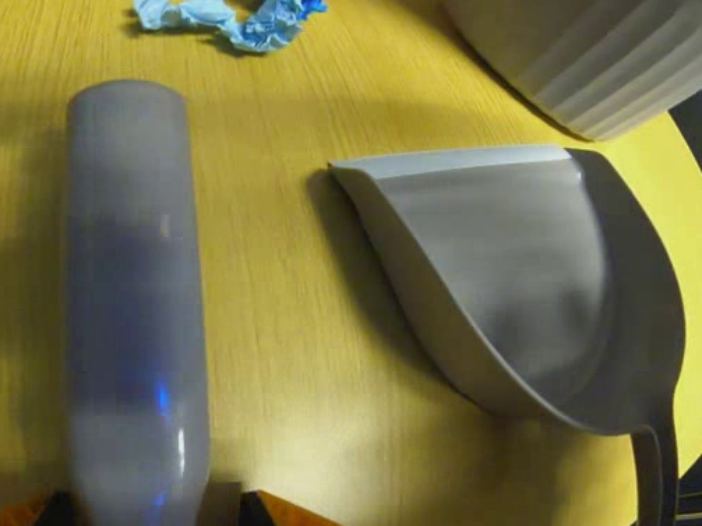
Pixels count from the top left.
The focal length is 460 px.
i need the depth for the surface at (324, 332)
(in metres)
About 0.167 m.
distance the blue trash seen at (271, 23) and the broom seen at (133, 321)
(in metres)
About 0.184 m.
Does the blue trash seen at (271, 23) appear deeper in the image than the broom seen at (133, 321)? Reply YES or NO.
YES.
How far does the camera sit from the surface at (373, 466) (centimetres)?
About 16.0 cm.
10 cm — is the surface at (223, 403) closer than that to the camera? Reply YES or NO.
NO.
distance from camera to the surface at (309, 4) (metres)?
About 0.211 m.
